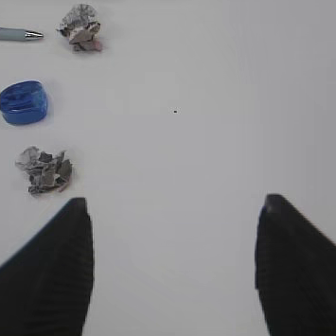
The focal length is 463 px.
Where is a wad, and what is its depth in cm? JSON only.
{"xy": [44, 171], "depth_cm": 36.0}
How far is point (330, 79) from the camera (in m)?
0.442
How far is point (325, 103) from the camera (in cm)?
42.4
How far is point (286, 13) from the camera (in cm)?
49.9
